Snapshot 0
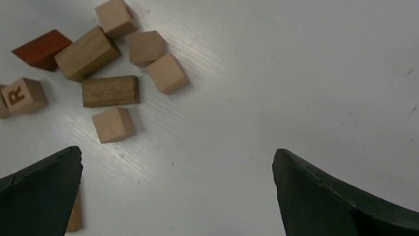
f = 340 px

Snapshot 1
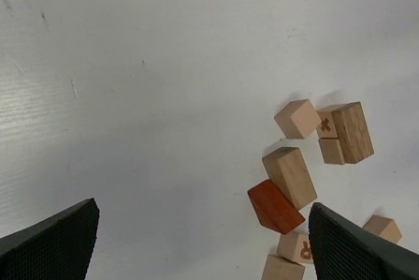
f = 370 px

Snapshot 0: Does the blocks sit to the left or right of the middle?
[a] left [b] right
[a]
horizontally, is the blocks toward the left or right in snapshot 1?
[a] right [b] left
[a]
